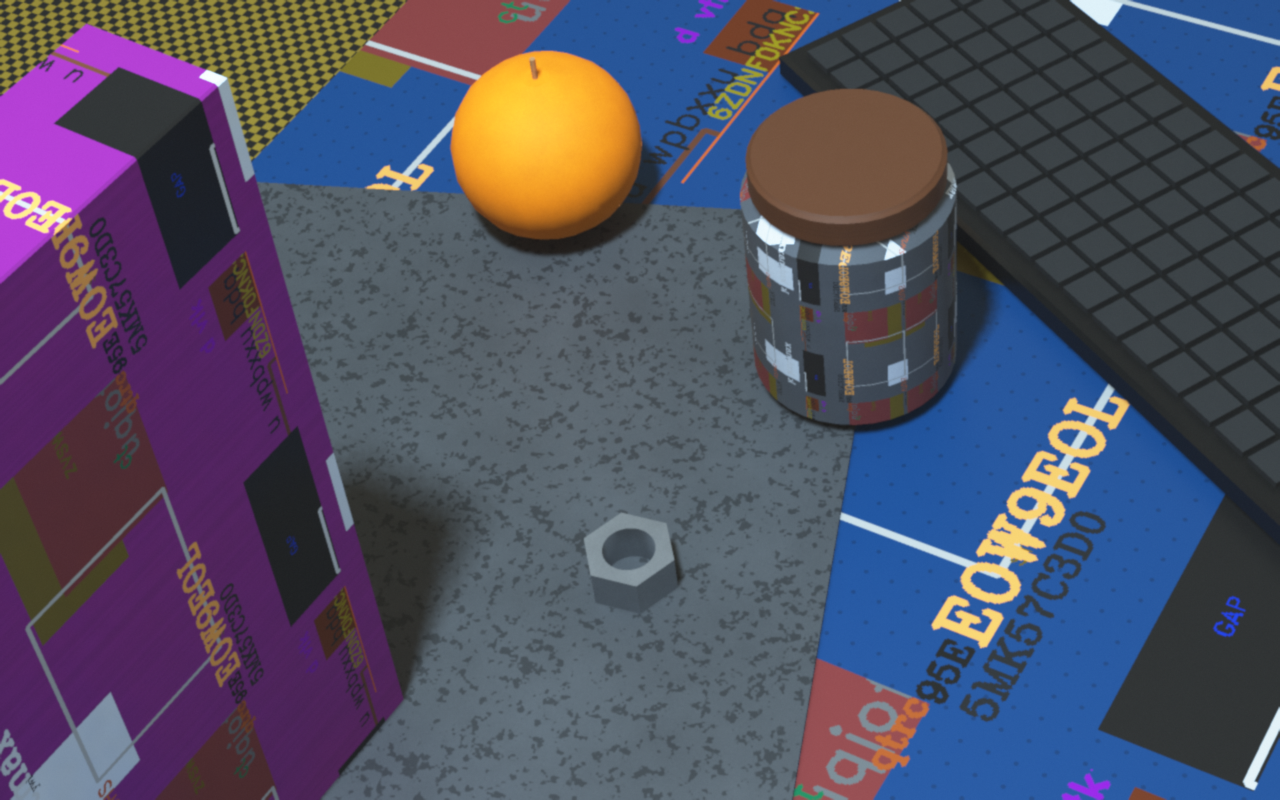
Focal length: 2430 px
How far does the jar located at (850, 255) lie from the point of view of this shot? [centimetres] Answer in JSON.
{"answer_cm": 90.3}

Work out whether the nut located at (625, 544) or the spot at pixel (811, 78) is the more distant one. Answer in JSON.
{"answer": "spot at pixel (811, 78)"}

The jar located at (850, 255) to the nut located at (625, 544), how far? [centimetres] Answer in JSON.
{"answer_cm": 14.1}

